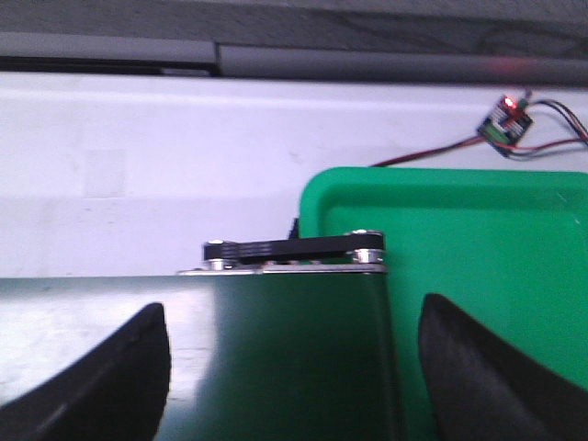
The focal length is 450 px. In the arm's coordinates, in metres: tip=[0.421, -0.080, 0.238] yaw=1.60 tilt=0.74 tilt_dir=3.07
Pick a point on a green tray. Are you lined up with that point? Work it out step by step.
Green tray: pixel (491, 239)
Going straight down, the gripper lands at: (278, 365)
Gap right in the picture ≈ 0.175 m
Gap up in the picture ≈ 0.098 m
Picture right, in the arm's axes = (cos(yaw), sin(yaw)) = (cos(1.60), sin(1.60)) = (-0.029, 1.000)
Picture up, in the arm's axes = (-sin(yaw), cos(yaw)) = (-1.000, -0.029)
Move = gap right × picture right + gap up × picture up = 0.175 × (-0.029, 1.000) + 0.098 × (-1.000, -0.029) = (-0.103, 0.172) m
Target = tip + move = (0.421, -0.080) + (-0.103, 0.172) = (0.318, 0.092) m
Length of the move = √((-0.103)² + 0.172²) = 0.200 m
Lined up (within 0.02 m)? 0.200 ≥ 0.02, so no
